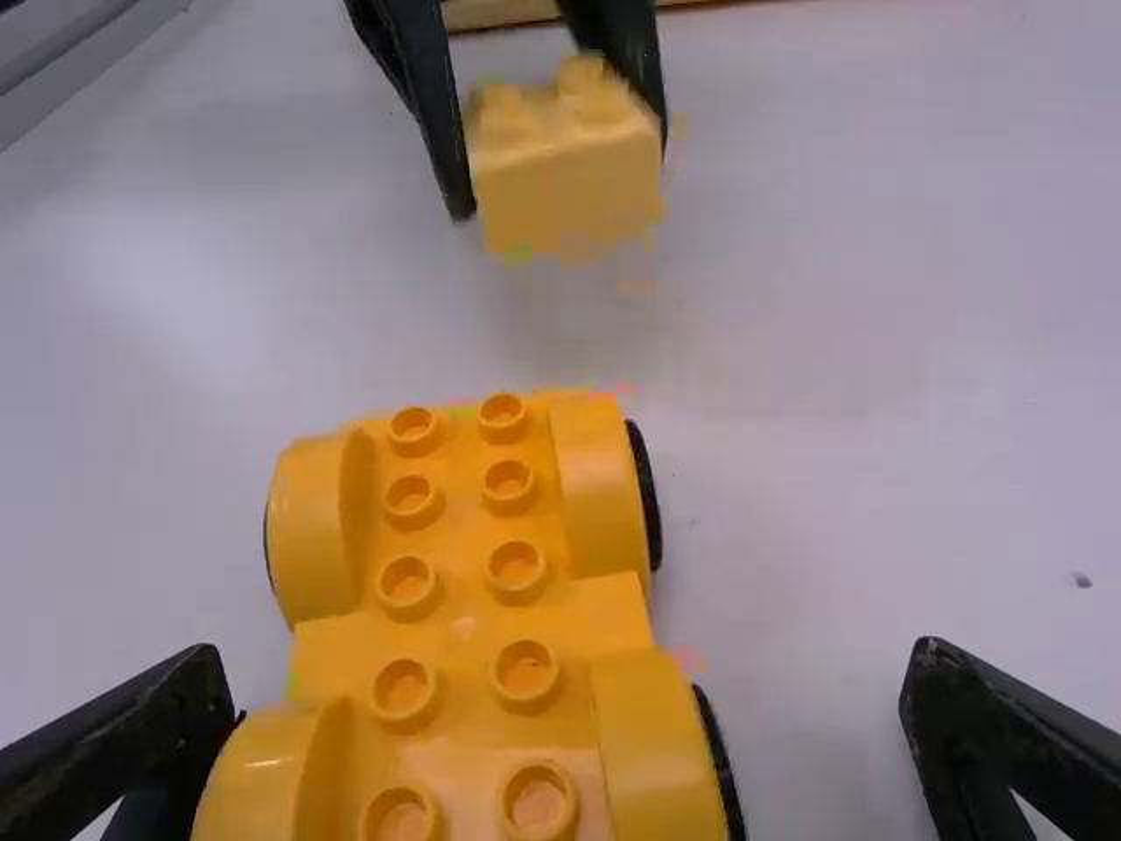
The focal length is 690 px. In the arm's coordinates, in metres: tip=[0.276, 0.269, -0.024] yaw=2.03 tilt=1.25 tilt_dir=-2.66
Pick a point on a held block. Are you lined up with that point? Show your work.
Held block: at (564, 162)
Where the gripper would land if it went straight down: (567, 680)
Error right in the picture: about 0.004 m
Error up in the picture: about 0.073 m
Picture right, in the arm's axes = (cos(yaw), sin(yaw)) = (cos(2.03), sin(2.03)) = (-0.443, 0.896)
Picture up, in the arm's axes = (-sin(yaw), cos(yaw)) = (-0.896, -0.443)
Move = error right * picture right + error up * picture up = 0.004 * (-0.443, 0.896) + 0.073 * (-0.896, -0.443) = (-0.067, -0.029) m
New position = tip + move = (0.276, 0.269) + (-0.067, -0.029) = (0.209, 0.240) m
Distance to move = sqrt((-0.067)^2 + (-0.029)^2) = 0.073 m
Lined up (within 0.02 m)? 0.073 >= 0.02, so no
